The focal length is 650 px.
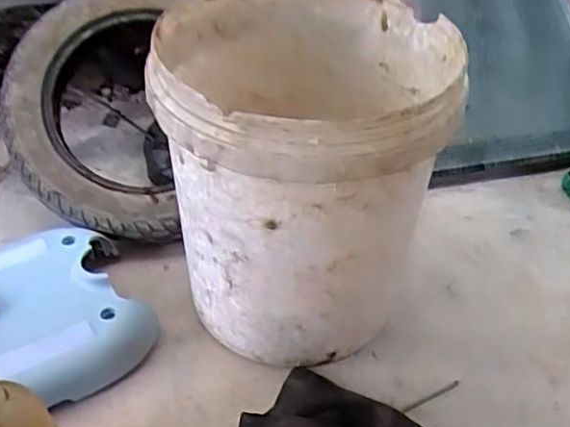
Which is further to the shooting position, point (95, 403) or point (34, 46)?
point (34, 46)

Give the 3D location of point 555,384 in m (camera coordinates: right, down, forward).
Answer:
(0.321, 0.203, 0.738)

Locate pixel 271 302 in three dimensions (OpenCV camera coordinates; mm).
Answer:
(-15, 95, 687)

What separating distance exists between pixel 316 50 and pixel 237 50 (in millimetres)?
114

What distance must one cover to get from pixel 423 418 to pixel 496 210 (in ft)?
1.340

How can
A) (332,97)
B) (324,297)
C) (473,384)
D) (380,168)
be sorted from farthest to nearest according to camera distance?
(332,97) > (473,384) > (324,297) > (380,168)

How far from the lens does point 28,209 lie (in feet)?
3.362

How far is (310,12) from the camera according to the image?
2.532ft

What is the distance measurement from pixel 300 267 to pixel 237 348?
181mm

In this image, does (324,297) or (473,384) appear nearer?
(324,297)

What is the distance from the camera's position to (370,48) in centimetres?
78.1

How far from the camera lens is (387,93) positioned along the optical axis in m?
0.815

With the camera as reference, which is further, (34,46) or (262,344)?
(34,46)

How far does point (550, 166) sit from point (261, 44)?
0.547 m

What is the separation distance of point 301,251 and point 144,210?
326 millimetres

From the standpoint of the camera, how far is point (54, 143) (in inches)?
36.24

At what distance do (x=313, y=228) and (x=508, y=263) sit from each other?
0.427m

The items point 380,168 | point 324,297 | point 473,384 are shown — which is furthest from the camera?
point 473,384

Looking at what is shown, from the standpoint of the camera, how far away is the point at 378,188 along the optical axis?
0.581 metres

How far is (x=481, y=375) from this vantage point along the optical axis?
2.488 feet

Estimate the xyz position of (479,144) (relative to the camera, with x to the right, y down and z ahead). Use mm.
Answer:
(331, -117, 1087)

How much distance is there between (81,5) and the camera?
95.9 centimetres

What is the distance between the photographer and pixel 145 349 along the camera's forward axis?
2.491 ft
